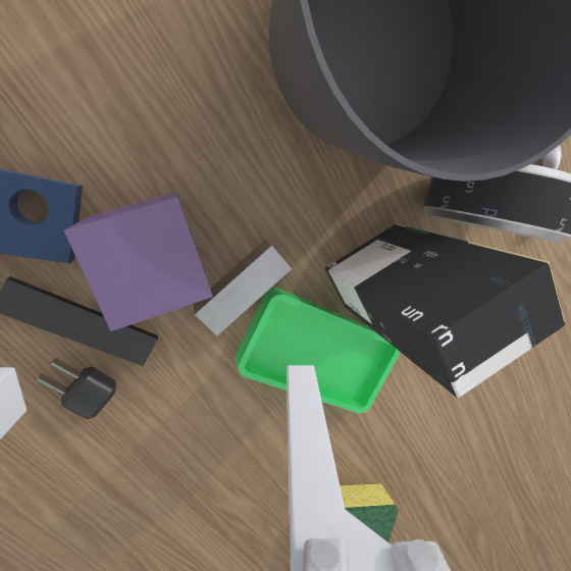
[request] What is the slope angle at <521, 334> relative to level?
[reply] about 0°
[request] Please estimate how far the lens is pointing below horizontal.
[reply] about 68°
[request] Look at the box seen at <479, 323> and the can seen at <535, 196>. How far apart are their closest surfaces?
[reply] about 0.01 m
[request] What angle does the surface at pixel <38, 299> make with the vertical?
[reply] about 89°
